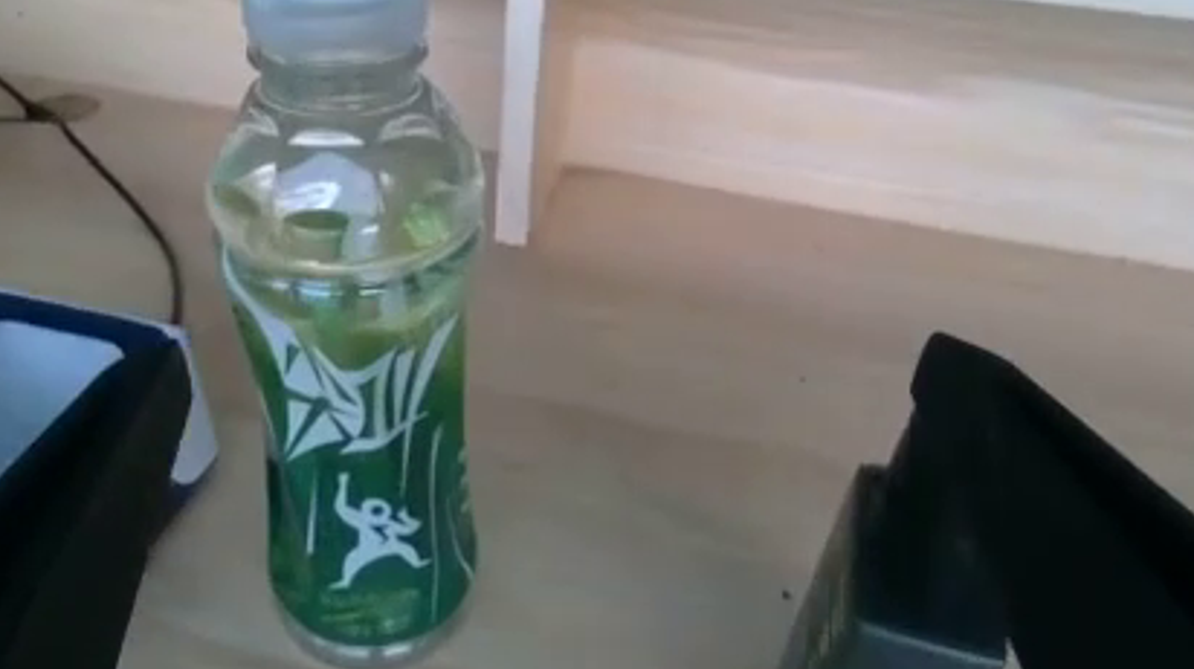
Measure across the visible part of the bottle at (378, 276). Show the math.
Actual size ≈ 5.6 cm
Edge pixels: (224, 276), (468, 276)
Apparent size = 468 − 224 = 244 px
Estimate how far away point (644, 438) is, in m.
0.380
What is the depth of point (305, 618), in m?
0.295
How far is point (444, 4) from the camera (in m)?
0.500
